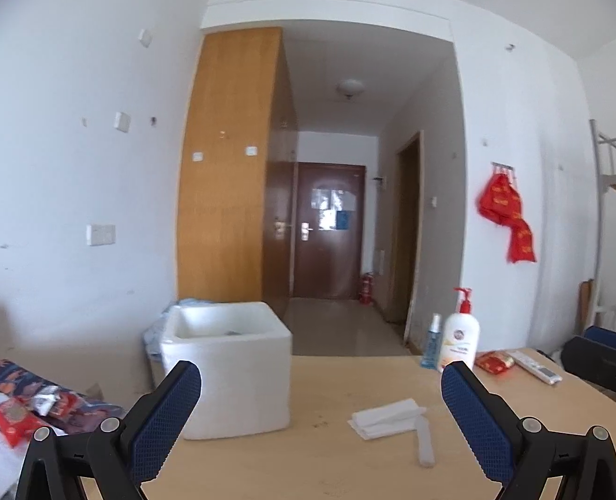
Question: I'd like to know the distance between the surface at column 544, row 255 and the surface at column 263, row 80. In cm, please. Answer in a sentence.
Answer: The estimated distance from the surface at column 263, row 80 to the surface at column 544, row 255 is 233.9cm.

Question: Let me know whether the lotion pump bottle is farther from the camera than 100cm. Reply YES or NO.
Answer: NO

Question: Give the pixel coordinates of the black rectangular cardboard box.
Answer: I can't tell, because I don't see any black rectangular cardboard box.

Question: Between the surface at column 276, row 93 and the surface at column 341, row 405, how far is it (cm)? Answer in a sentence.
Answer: The distance separating the surface at column 341, row 405 and the surface at column 276, row 93 is roughly 195.5cm.

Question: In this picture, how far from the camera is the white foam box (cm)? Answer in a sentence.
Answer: The camera is separated from the white foam box by 33.6cm.

